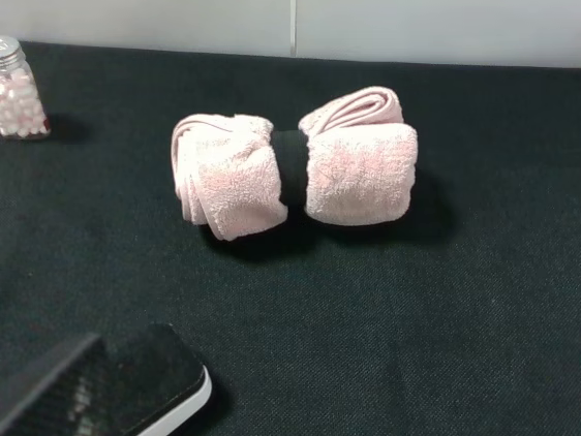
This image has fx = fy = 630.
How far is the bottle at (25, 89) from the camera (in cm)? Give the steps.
Actual size ≈ 7.0 cm
Edges: (25, 56), (25, 137)
Size in pixels = 137 - 56 = 81 px
Distance from the camera = focal length * actual size / size in pixels = 630 * 7.0 / 81 = 54.4 cm
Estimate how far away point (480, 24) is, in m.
0.66
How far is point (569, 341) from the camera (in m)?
0.44
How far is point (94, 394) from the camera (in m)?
0.12
